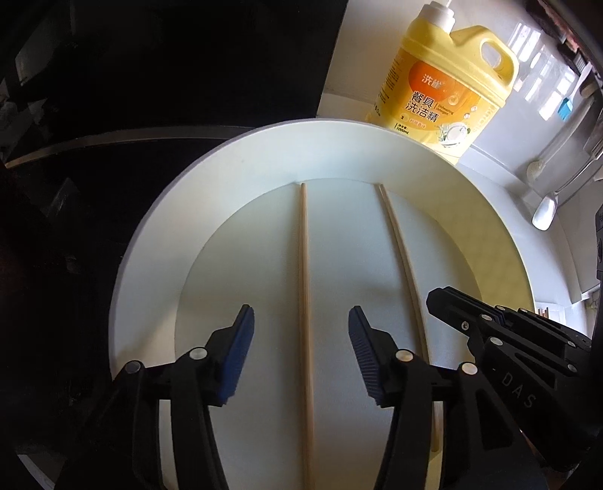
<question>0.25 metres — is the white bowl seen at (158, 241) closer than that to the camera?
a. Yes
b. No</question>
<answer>a.</answer>
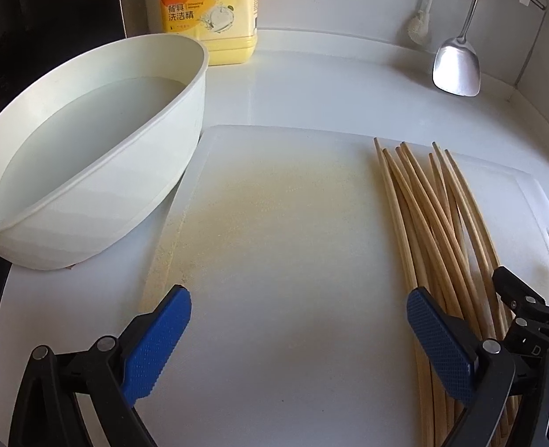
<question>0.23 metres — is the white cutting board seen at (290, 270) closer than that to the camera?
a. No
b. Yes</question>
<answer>b.</answer>
